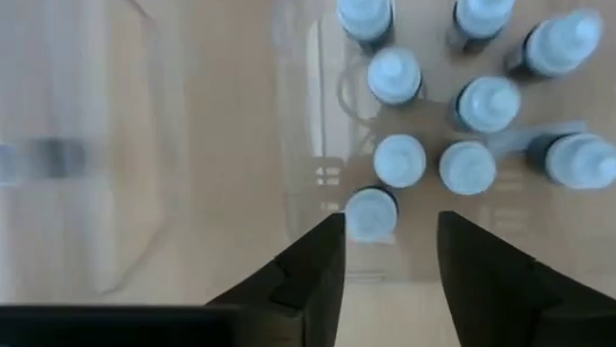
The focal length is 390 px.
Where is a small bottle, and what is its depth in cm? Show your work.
Position in the image: (482, 11)
Edge pixels: (456, 1), (508, 18)
Size in the image = √((508 − 456)² + (18 − 1)²) = 55 px
Physical size ≈ 1.7 cm
Distance from the camera = focal length × physical size / size in the image = 390 × 1.7 / 55 = 12.1 cm
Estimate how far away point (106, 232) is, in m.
0.177
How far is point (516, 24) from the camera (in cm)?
15.1
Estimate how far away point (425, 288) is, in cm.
16.0
